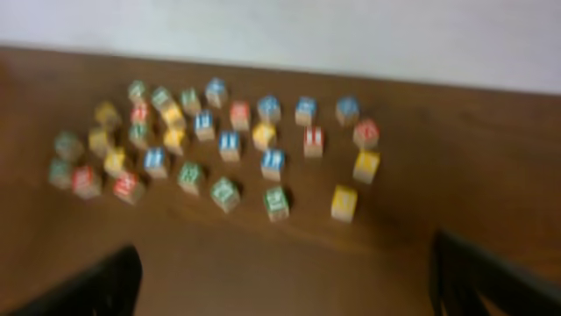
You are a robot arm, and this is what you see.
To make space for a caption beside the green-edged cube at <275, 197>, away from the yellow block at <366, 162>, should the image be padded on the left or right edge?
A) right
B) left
B)
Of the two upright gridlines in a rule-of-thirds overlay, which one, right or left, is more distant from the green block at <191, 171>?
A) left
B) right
B)
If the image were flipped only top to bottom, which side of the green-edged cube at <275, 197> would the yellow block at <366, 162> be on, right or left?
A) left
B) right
B)
